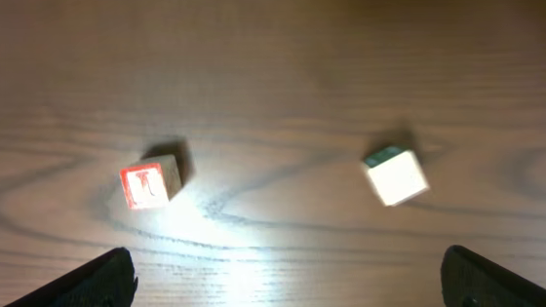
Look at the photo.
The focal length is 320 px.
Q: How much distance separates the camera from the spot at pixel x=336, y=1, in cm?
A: That's 22.4 cm.
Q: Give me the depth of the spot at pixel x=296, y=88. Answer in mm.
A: About 236 mm from the camera.
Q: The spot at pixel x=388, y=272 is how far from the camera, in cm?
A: The camera is 25.8 cm from the spot at pixel x=388, y=272.
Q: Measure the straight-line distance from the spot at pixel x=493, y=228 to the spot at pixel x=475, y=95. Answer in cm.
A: Around 10.8 cm, point to point.
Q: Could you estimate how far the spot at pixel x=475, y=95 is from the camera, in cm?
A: About 23.0 cm from the camera.
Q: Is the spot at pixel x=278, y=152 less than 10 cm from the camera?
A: no
